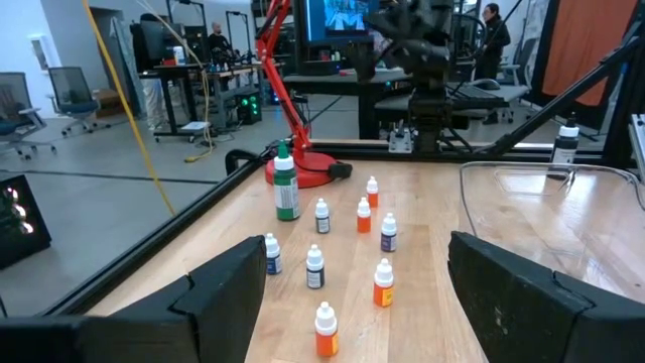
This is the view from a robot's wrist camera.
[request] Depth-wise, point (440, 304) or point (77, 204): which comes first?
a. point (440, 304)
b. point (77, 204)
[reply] a
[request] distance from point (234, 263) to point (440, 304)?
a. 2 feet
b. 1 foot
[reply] b
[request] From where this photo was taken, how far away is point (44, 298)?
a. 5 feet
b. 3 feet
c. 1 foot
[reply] a
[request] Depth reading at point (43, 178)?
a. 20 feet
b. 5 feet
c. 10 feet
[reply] c
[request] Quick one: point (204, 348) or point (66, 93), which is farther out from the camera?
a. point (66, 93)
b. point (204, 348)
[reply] a
